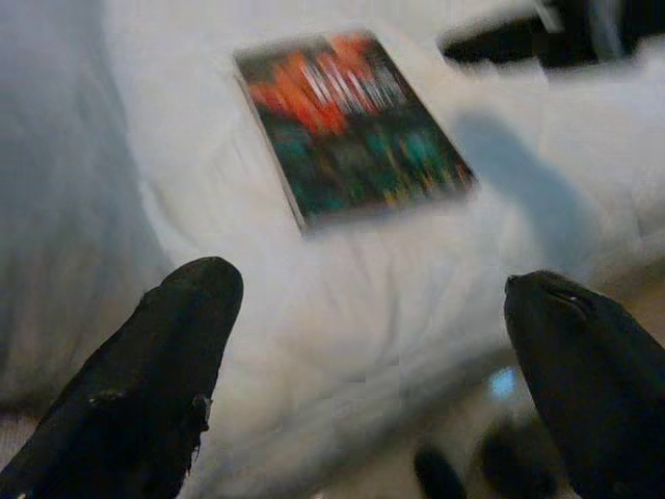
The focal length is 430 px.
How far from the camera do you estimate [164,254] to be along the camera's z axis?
280mm

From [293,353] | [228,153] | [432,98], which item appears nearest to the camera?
[293,353]

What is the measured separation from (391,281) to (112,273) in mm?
188

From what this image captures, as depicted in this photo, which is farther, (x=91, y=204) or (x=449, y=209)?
(x=449, y=209)

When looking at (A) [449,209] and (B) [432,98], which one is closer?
(A) [449,209]

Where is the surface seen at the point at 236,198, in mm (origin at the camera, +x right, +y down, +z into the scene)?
(-75, -38, 315)

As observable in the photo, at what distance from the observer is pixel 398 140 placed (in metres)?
0.354

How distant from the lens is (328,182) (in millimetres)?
324

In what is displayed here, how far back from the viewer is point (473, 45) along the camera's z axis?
11.02 inches

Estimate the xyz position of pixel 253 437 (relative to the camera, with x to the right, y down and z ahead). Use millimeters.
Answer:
(-53, 119, 267)

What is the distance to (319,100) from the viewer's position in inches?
14.32

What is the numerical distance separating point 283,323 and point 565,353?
221 mm

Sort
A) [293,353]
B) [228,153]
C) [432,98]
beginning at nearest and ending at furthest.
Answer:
[293,353] < [228,153] < [432,98]

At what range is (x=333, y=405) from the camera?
296 millimetres

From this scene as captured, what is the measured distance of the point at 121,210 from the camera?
29.1 centimetres

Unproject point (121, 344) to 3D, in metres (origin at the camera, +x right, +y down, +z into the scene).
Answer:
(-0.034, 0.015, 0.066)

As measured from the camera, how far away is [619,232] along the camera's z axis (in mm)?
420

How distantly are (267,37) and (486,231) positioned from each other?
1.001ft

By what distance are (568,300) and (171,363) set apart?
0.235ft

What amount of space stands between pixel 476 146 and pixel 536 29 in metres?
0.141

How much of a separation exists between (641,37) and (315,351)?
267mm

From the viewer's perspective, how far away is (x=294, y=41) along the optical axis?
1.484 ft
